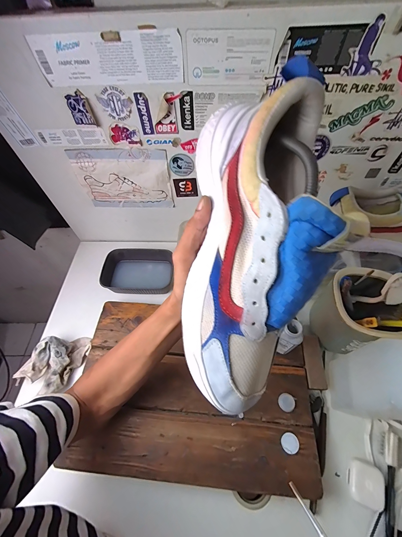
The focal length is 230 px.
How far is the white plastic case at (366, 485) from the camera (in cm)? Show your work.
Endpoints: (352, 459), (382, 511)
Actual size ≈ 9.2 cm
Size in the image = sqrt((382 - 352)^2 + (511 - 459)^2) = 60 px
Depth = focal length * actual size / size in the image = 230 * 9.2 / 60 = 35.3 cm
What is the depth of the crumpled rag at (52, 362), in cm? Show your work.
Endpoints: (85, 337), (39, 395)
Actual size ≈ 14.9 cm
Size in the image = sqrt((85 - 39)^2 + (395 - 337)^2) = 74 px
Depth = focal length * actual size / size in the image = 230 * 14.9 / 74 = 46.3 cm
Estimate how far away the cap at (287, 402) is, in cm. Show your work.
Endpoints: (286, 392), (286, 412)
Actual size ≈ 3.4 cm
Size in the image = 412 - 392 = 20 px
Depth = focal length * actual size / size in the image = 230 * 3.4 / 20 = 39.1 cm
